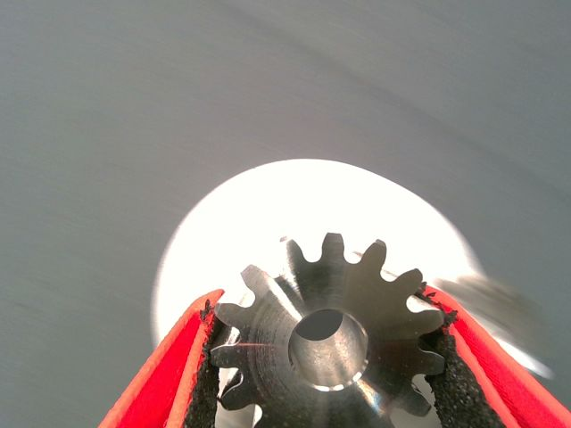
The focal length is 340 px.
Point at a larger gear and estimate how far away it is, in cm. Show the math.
Pixel: (343, 376)
Edge pixels: (239, 330), (434, 330)
Size in pixels = 434 − 239 = 195 px
Physical size ≈ 4.1 cm
Depth = focal length × physical size / size in pixels = 340 × 4.1 / 195 = 7.1 cm
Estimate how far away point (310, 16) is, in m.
0.167
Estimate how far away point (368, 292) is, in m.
0.072
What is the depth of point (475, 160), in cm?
16.6
